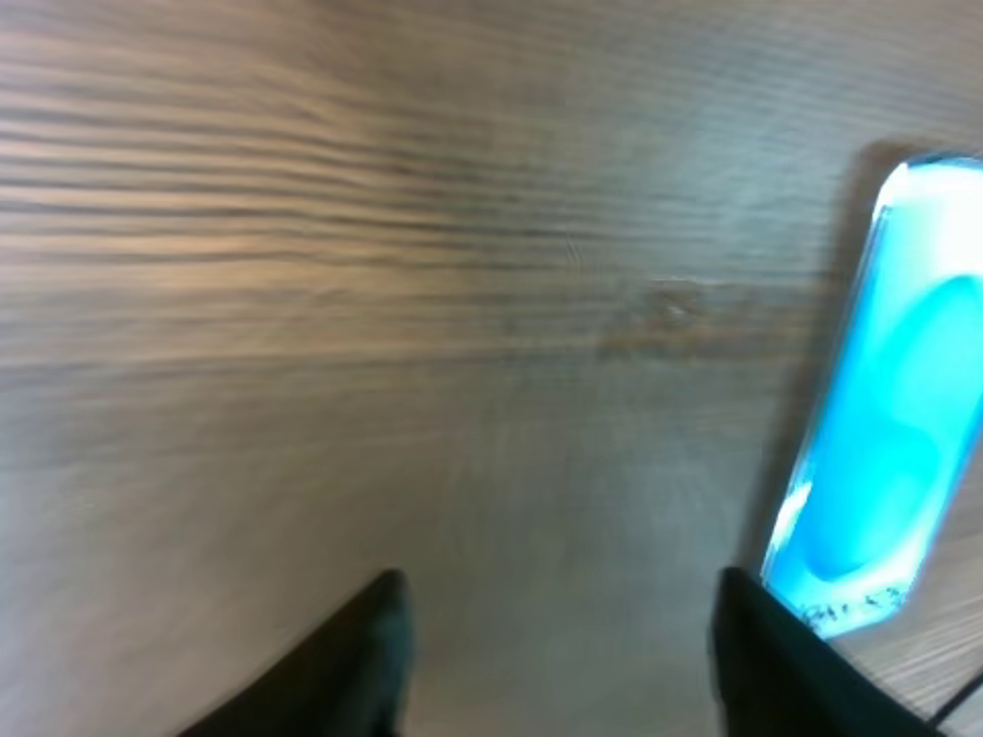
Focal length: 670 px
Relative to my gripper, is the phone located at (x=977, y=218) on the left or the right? right
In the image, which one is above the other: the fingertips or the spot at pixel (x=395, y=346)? The spot at pixel (x=395, y=346)
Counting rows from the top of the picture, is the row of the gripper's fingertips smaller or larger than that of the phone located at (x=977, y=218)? Larger
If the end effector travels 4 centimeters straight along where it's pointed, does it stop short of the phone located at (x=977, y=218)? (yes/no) Yes
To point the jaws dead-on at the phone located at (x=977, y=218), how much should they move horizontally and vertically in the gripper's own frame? 9.4 centimeters to the right, 3.7 centimeters up
